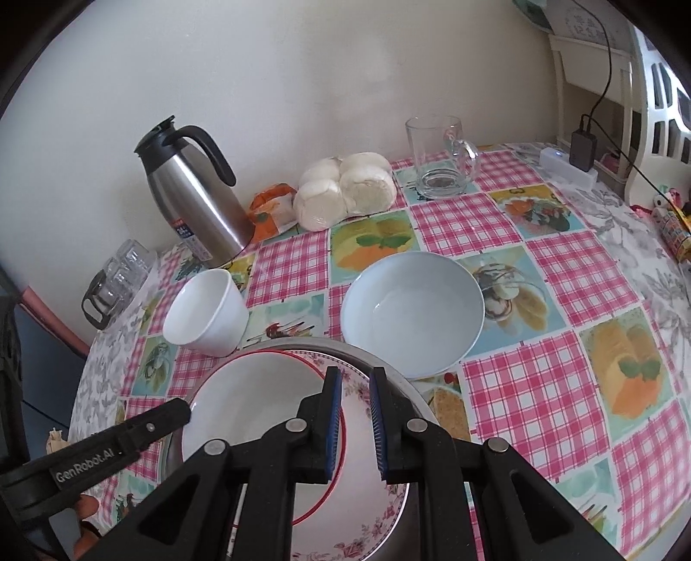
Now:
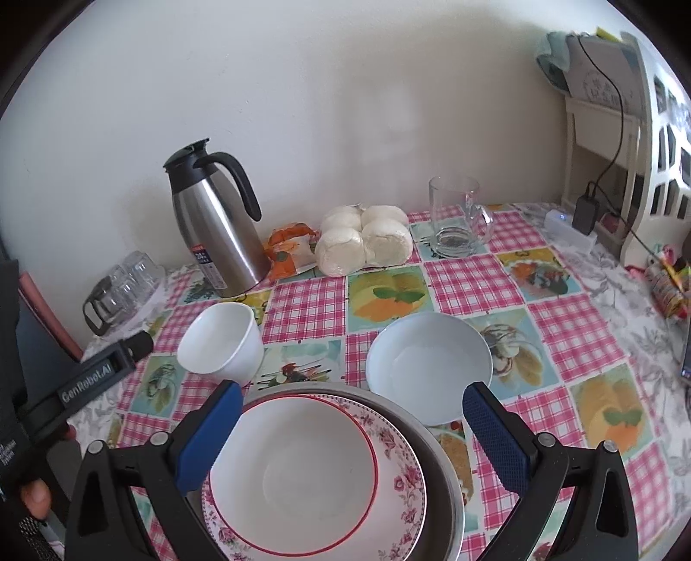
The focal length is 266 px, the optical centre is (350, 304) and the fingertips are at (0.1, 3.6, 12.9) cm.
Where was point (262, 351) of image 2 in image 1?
[246, 314]
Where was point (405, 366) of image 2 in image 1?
[388, 313]
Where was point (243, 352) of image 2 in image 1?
[222, 317]
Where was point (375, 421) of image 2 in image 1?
[351, 376]
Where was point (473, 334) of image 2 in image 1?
[463, 274]
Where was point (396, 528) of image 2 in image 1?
[379, 500]
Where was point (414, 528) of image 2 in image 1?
[398, 501]
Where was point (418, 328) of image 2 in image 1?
[400, 270]
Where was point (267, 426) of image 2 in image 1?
[241, 387]
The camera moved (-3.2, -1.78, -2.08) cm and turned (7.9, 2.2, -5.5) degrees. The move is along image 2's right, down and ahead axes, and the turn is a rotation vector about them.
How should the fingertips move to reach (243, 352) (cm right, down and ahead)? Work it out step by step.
Match in image 1: (222, 317)
Lens distortion: too large to triangulate
Depth ≈ 27.7 cm
Right of the camera ≈ -12.0 cm
Down from the camera ≈ 5.4 cm
Offset = (right, down, depth) − fingertips = (-12.0, 5.4, 27.7) − (0.1, 3.6, 12.9) = (-12.1, 1.8, 14.8) cm
Between the fingers? no
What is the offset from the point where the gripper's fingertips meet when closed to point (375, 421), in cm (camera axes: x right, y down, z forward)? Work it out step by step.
Match in image 1: (351, 376)
Lens distortion: small
Without the rotation = (351, 376) rotated by (-7.9, -2.2, 5.5) degrees = (332, 416)
Parallax in x = 332 − 375 = -43 px
Pixels from centre = 332 − 350 = -18 px
Depth = (focal length × move right − pixels from centre × move ahead) ÷ parallax = (266 × (-3.2) − (-18) × (-2.08)) ÷ (-43) = (-851.2 − 37.44) ÷ (-43) = -888.64 ÷ (-43) = 20.7 cm
Right of the camera ≈ 2.1 cm
Down from the camera ≈ 9.9 cm
Offset = (right, down, depth) − fingertips = (2.1, 9.9, 20.7) − (0.1, 3.6, 12.9) = (2.0, 6.3, 7.8) cm
Between the fingers? no
